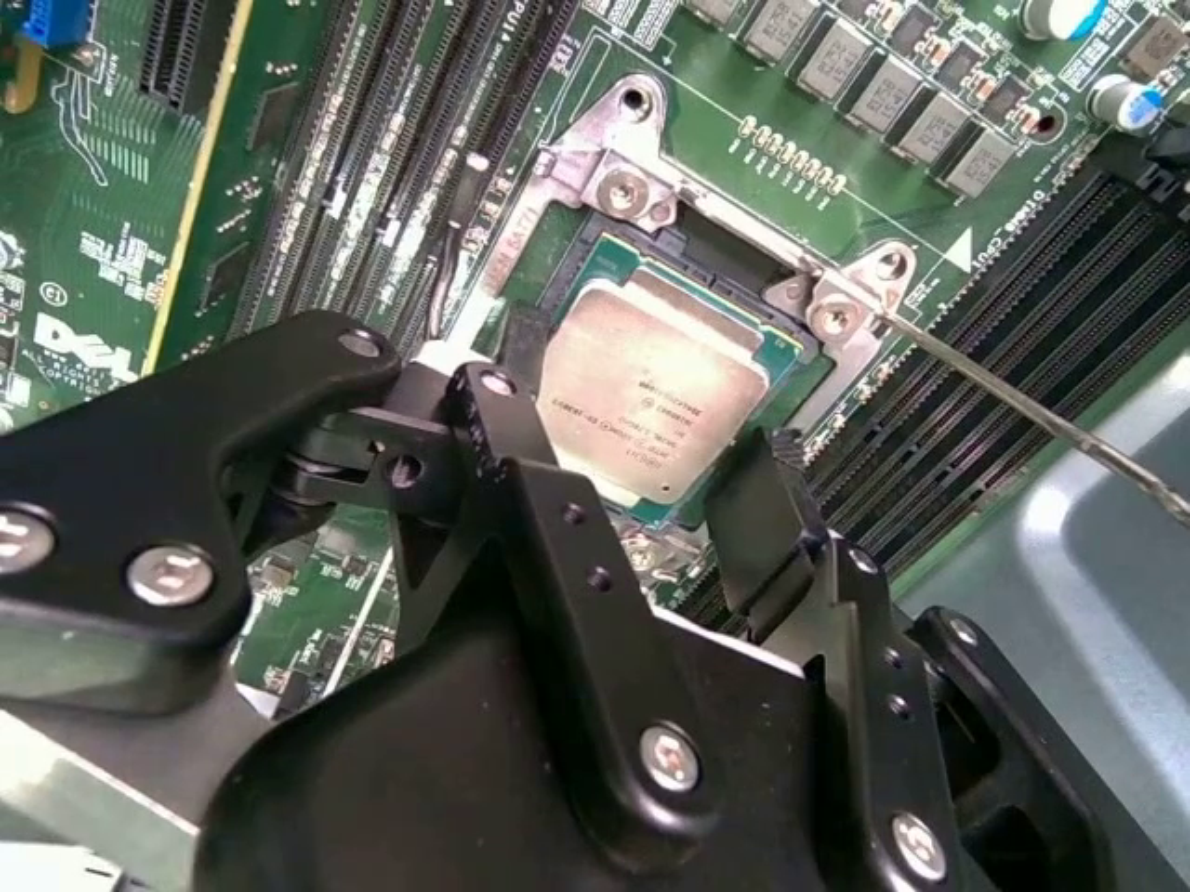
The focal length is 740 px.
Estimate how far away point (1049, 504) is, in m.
0.162
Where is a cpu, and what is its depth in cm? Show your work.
Pixel: (651, 389)
Opposite edges: (554, 334), (735, 437)
Span in pixels = sqrt((735 - 554)^2 + (437 - 334)^2) = 208 px
True span: about 4.3 cm
Depth = focal length * true span / span in pixels = 740 * 4.3 / 208 = 15.3 cm
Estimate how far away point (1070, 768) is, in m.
0.093
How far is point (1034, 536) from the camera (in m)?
0.161
